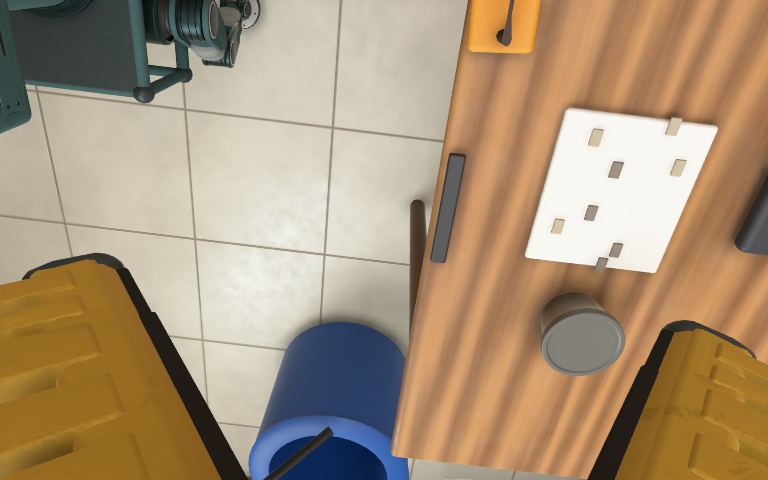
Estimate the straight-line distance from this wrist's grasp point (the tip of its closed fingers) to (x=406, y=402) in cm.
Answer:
61.4

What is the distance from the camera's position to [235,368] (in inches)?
71.32

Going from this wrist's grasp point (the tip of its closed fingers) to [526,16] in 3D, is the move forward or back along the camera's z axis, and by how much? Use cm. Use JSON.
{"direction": "forward", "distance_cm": 32.9}

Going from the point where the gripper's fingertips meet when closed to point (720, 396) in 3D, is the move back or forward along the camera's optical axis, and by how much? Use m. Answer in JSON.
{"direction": "back", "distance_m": 0.029}

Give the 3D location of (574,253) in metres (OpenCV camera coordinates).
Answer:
(0.211, 0.015, 0.566)

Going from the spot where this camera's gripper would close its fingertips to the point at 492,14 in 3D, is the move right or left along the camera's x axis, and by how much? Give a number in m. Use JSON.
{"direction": "right", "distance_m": 0.093}

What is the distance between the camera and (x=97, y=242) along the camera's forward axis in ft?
5.214

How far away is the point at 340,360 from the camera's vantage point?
4.923ft

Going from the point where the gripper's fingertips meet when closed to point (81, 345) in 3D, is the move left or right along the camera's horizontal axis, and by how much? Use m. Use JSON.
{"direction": "left", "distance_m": 0.048}

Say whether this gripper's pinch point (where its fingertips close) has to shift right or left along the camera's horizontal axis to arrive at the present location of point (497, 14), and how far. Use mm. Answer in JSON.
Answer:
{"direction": "right", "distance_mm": 97}

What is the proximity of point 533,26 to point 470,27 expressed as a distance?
55mm

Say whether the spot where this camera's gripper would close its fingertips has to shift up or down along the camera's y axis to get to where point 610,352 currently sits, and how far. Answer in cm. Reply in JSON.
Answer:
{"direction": "down", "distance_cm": 10.2}

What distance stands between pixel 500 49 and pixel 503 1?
3.9cm

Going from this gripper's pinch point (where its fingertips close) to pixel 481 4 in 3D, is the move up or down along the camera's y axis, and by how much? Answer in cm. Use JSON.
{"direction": "up", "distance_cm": 22.8}

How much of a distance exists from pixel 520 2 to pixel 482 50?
4.9 cm

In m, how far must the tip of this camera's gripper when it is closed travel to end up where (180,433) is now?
0.057

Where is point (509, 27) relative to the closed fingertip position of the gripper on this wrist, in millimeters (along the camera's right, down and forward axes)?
(104, -203, 314)

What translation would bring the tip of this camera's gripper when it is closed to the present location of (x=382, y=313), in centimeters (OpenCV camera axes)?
(-0.7, 21.7, 155.0)

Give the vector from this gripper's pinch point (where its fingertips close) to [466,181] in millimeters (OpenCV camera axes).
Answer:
(85, -86, 424)

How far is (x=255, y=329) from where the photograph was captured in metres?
1.723
